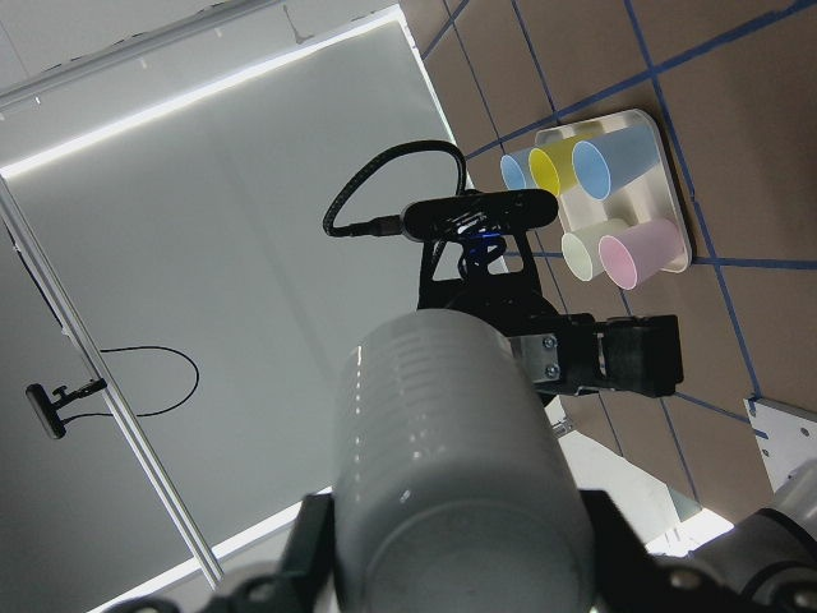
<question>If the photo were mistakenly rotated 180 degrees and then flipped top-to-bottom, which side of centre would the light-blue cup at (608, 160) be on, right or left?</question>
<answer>Left.</answer>
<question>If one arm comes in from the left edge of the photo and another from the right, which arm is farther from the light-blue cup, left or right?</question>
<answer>Left.</answer>
